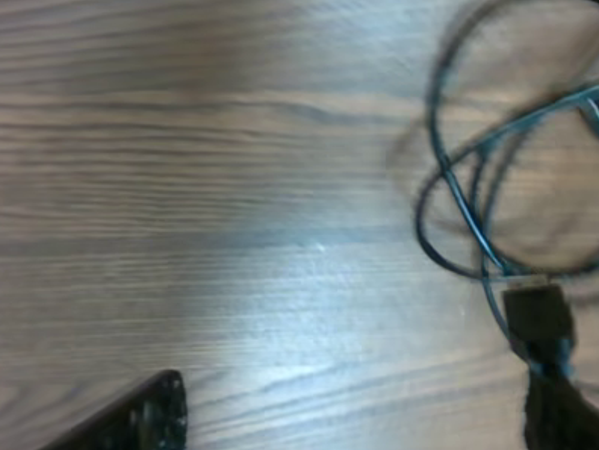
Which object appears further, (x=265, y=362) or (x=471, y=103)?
(x=265, y=362)

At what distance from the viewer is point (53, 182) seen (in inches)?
10.11

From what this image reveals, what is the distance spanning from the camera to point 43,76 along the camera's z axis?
23.7 centimetres

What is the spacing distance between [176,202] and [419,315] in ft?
0.51

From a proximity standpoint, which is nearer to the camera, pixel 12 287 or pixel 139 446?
pixel 139 446

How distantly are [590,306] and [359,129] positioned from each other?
0.625ft

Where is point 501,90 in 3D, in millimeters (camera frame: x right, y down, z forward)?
(103, -69, 239)

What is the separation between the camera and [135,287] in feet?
0.92

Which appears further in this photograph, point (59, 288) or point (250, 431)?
point (250, 431)

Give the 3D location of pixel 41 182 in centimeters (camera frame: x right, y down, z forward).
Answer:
(-12.4, -2.1, 25.7)

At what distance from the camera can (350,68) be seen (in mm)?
235

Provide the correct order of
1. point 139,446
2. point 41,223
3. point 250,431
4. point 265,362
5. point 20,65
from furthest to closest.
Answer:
point 250,431 → point 265,362 → point 41,223 → point 20,65 → point 139,446

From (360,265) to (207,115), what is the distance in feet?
0.37

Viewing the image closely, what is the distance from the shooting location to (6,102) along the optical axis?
242mm

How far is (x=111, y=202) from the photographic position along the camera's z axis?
0.26 meters

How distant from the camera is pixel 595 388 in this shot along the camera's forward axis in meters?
0.32

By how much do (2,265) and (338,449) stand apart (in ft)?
0.76

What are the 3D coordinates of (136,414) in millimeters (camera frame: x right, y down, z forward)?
(-24, 29, 78)

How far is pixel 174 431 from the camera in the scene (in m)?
0.09

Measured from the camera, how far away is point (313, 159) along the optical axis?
253 mm

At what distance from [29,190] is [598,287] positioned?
1.064 feet

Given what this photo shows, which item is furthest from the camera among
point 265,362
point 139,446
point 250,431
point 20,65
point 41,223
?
point 250,431

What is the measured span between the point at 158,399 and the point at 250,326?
0.688 ft
